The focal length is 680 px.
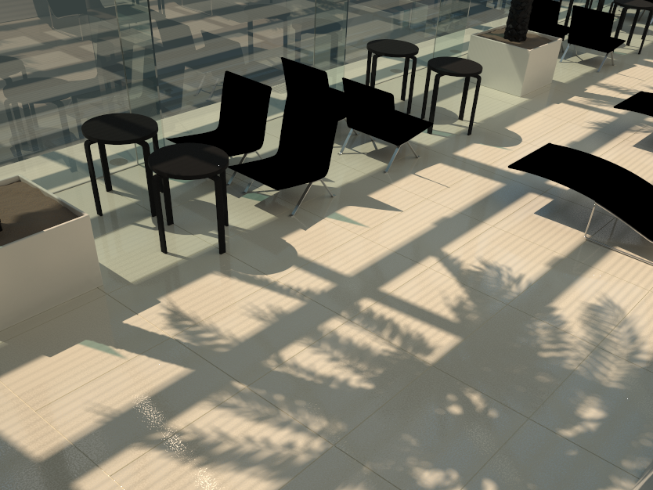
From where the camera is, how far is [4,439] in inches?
166

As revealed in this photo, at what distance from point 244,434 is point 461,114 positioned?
21.0ft

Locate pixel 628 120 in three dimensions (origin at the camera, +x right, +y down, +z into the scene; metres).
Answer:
(4.22, -1.70, 9.89)

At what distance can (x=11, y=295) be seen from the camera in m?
5.15

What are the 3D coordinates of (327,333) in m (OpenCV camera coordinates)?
(0.01, 0.69, 5.34)

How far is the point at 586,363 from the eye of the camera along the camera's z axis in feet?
16.9

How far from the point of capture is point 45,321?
17.4 ft

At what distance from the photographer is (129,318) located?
5.39 m

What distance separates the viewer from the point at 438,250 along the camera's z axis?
653cm

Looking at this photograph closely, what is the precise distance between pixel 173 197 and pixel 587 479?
4.86 m

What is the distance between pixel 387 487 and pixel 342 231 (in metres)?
3.20

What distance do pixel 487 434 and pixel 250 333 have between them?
77.9 inches

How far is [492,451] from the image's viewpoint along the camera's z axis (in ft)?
14.1

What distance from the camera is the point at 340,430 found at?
4.42 m

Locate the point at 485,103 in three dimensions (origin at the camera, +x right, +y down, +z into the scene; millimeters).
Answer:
(2273, -1972, 10182)

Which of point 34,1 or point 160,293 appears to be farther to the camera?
point 34,1

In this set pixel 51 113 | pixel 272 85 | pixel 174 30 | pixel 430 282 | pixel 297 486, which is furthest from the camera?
pixel 272 85

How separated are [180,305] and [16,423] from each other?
1.61 meters

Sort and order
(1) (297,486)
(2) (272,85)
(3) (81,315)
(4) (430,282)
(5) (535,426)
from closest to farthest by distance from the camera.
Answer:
(1) (297,486)
(5) (535,426)
(3) (81,315)
(4) (430,282)
(2) (272,85)

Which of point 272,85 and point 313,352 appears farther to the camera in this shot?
point 272,85

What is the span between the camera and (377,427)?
175 inches

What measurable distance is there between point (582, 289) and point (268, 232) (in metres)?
2.95

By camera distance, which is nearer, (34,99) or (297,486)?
(297,486)
